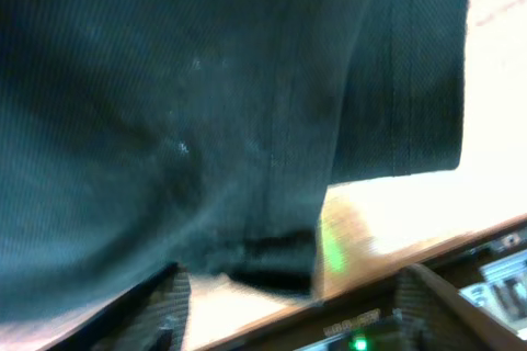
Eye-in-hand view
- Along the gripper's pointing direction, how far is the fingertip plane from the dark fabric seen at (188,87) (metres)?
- about 0.022m
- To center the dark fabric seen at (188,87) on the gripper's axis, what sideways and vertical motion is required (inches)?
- left 1.1in, up 1.9in
